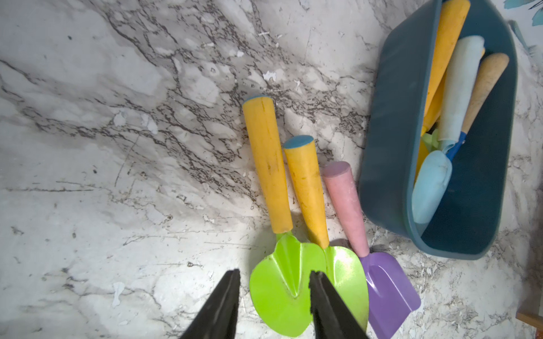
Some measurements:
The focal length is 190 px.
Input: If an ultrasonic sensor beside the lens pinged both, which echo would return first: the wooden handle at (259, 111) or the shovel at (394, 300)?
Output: The wooden handle.
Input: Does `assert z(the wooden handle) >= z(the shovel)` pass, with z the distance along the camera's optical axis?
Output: No.
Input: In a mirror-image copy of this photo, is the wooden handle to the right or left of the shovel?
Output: Right.
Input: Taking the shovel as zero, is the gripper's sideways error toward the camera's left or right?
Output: Left.
